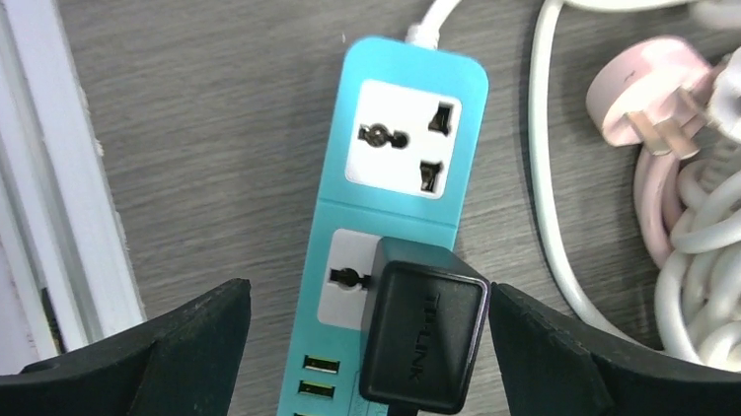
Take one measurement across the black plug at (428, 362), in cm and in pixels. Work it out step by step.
True size ~ 2.5 cm
Endpoints: (364, 351), (471, 370)
Apparent size = sqrt((471 - 364)**2 + (370 - 351)**2) = 109 px
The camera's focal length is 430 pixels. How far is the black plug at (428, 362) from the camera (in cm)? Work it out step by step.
Depth = focal length * true size / apparent size = 430 * 2.5 / 109 = 9.9 cm
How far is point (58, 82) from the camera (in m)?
0.18
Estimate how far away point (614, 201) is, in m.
0.17
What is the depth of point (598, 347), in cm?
8.6
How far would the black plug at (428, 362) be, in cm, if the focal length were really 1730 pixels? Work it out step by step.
Depth = focal length * true size / apparent size = 1730 * 2.5 / 109 = 39.7 cm
